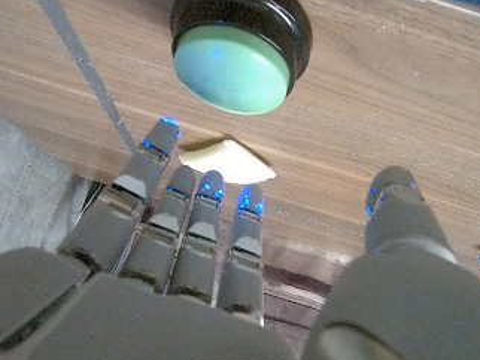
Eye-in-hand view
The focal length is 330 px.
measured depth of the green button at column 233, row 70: 18.5 centimetres
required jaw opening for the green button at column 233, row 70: 6.5 centimetres
